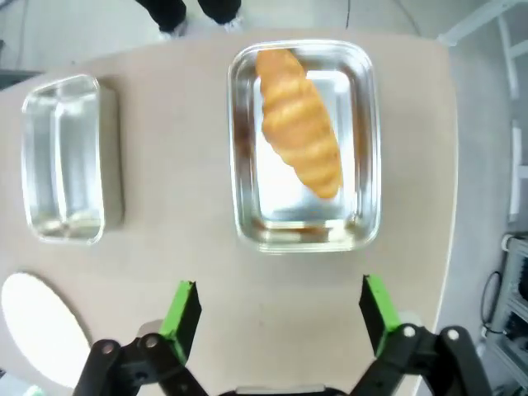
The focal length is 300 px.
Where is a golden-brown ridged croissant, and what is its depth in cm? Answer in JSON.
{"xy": [298, 129], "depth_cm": 22.7}
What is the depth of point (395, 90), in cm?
27.6
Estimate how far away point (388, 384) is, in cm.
7.2
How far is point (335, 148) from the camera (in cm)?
24.3
